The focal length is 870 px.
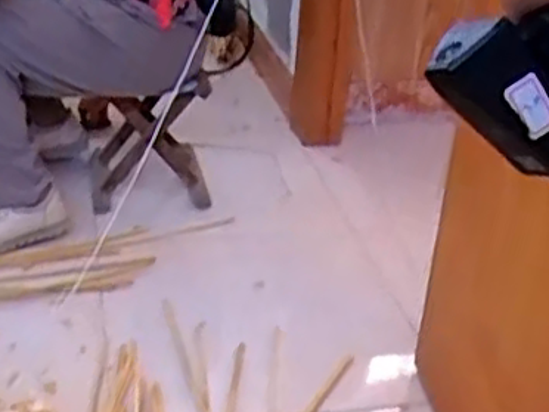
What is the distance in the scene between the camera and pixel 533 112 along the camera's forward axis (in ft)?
1.126

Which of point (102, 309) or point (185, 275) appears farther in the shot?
point (185, 275)

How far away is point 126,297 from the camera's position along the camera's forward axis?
1.517 metres

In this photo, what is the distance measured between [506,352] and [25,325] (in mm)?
772

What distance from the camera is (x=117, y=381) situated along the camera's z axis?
4.349ft

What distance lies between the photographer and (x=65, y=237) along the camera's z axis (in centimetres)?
165.6

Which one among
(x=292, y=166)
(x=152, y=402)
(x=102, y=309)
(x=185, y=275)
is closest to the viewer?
(x=152, y=402)

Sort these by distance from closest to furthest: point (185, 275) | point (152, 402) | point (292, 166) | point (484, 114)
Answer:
point (484, 114)
point (152, 402)
point (185, 275)
point (292, 166)

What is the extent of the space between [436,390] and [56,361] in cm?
57.8

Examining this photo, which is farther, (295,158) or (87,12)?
(295,158)

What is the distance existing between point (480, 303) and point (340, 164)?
0.995 metres

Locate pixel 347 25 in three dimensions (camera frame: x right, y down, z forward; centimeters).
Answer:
(17.0, -42.4, 206.2)

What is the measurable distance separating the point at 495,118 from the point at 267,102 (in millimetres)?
1976

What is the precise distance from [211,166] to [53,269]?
0.463 meters

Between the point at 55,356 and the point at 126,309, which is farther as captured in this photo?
the point at 126,309

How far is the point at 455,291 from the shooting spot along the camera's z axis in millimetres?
1191

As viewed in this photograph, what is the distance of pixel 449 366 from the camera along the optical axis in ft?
4.033

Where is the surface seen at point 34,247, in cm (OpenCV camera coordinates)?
(-46.1, 8.0, 163.2)

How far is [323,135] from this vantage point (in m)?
2.491

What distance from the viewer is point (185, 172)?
1889 millimetres

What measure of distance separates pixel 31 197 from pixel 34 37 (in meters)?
0.301

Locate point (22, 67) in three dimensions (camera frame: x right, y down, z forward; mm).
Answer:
(-468, -258, 1570)

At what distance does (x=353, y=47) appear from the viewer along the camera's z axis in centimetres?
212.9
